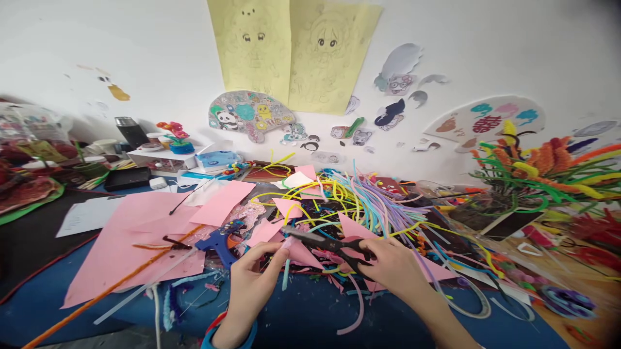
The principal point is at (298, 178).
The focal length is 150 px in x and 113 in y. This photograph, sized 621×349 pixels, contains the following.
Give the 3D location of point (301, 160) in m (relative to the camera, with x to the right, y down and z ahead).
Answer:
(0.011, -0.102, 0.673)

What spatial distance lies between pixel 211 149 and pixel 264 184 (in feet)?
0.914

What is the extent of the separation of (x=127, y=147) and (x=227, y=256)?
82.2 cm

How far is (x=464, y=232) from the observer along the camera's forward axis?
18.04 inches

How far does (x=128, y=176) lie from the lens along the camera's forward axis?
22.74 inches

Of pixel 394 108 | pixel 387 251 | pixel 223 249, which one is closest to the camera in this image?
pixel 387 251

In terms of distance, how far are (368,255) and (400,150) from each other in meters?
0.536

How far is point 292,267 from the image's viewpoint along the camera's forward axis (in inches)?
12.31

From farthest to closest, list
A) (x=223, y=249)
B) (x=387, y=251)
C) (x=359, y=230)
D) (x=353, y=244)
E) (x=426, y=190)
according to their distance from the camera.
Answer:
(x=426, y=190) > (x=359, y=230) > (x=223, y=249) > (x=353, y=244) > (x=387, y=251)

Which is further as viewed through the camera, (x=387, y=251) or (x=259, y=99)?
(x=259, y=99)

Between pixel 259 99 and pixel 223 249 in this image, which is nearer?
pixel 223 249

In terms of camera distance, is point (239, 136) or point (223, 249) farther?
point (239, 136)

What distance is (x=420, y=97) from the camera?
1.518 feet

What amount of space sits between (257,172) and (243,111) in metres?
0.297

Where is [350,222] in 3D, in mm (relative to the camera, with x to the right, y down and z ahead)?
(134, 153, 401)

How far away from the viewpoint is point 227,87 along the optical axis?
489 millimetres

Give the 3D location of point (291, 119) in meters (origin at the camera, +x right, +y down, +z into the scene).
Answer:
(-0.026, -0.273, 0.539)

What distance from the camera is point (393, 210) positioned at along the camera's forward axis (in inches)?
17.28

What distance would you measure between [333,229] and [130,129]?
894 mm

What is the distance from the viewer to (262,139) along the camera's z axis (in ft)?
2.013

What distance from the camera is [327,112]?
518 mm

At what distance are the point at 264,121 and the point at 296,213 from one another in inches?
17.19

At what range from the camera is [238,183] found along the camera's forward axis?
1.695ft
